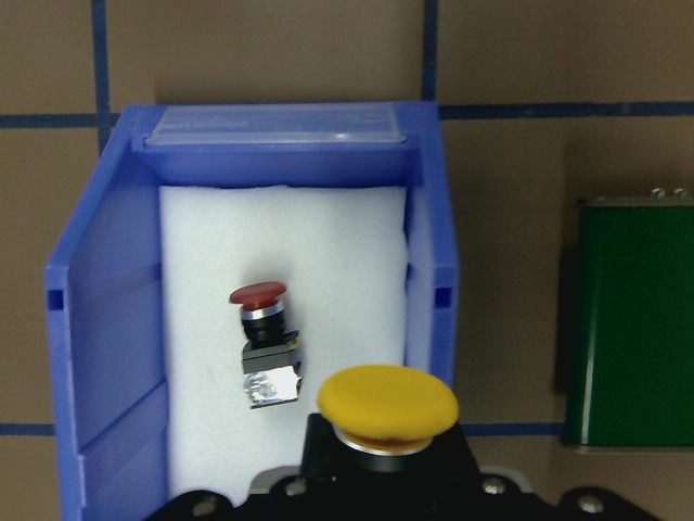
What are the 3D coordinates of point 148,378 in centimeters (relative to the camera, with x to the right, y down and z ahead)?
(-13.4, 7.7, 33.4)

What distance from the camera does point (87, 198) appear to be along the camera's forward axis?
27.5 cm

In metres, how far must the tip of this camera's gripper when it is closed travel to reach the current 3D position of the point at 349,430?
0.031

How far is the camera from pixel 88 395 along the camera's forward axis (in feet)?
0.869

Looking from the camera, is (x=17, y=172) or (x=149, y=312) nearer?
(x=149, y=312)

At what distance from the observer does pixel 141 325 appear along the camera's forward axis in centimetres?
32.5

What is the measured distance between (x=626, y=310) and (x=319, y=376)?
0.673 feet

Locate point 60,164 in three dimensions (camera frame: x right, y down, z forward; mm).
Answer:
(-217, -73, 376)

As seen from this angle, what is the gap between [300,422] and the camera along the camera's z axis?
361 millimetres

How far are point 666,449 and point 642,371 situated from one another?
2.12 inches

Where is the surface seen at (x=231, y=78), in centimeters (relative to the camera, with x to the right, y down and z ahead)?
(-8.6, -13.4, 36.6)

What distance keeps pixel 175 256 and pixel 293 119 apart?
12.6 centimetres

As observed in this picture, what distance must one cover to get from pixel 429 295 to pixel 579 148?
0.200 meters

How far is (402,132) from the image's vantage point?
0.304 meters

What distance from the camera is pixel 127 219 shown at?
0.305 metres

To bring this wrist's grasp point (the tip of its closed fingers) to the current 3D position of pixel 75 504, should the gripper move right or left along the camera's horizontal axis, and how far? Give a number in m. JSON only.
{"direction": "left", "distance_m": 0.154}

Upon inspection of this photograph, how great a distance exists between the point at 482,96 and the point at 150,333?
0.286 m

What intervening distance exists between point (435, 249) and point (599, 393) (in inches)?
6.39

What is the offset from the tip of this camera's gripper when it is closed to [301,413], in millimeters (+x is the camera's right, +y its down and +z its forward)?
(-47, 50, 201)

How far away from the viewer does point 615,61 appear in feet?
1.182

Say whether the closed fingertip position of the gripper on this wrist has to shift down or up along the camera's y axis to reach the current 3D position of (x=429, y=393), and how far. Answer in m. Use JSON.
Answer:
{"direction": "up", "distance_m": 0.020}

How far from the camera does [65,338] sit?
0.814 feet

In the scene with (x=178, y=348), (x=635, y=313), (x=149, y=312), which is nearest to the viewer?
(x=635, y=313)

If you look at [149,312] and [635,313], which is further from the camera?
[149,312]

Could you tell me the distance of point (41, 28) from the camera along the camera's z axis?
36.4cm

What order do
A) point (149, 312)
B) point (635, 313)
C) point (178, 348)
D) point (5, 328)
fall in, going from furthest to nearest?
point (5, 328)
point (178, 348)
point (149, 312)
point (635, 313)

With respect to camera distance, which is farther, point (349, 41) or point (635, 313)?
point (349, 41)
